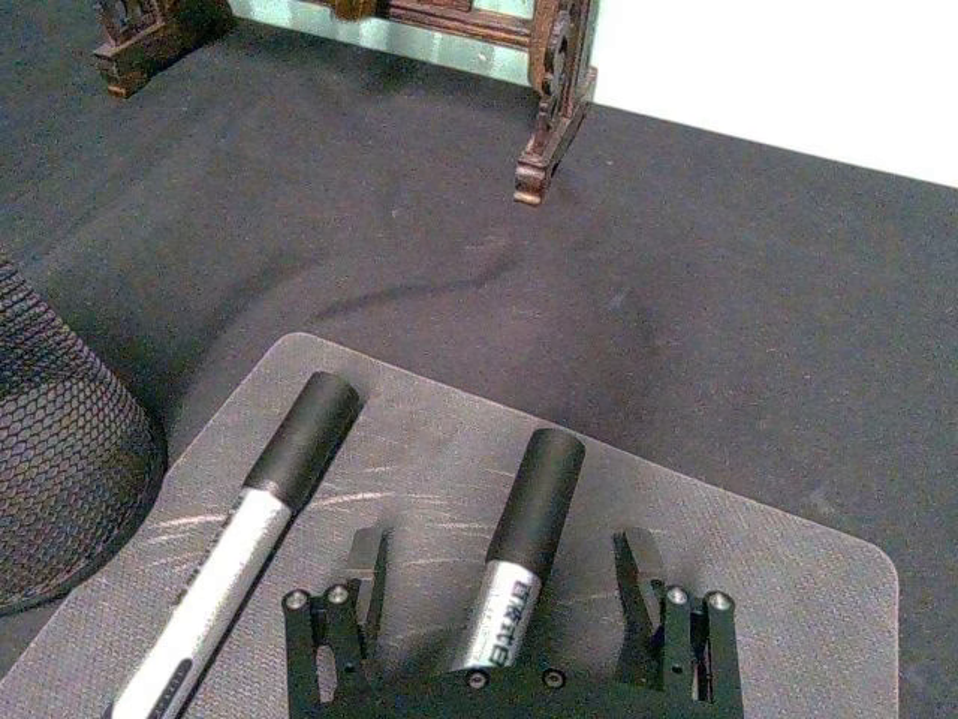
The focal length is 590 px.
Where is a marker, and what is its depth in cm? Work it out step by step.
Pixel: (285, 478)
Edge pixels: (214, 544), (259, 571)
Size in pixels = √((259 - 214)² + (571 - 544)²) = 52 px
True size ≈ 1.5 cm
Distance from the camera = focal length × true size / size in pixels = 590 × 1.5 / 52 = 17.0 cm
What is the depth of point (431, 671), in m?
0.166
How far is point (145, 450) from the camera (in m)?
0.194
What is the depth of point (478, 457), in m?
0.205
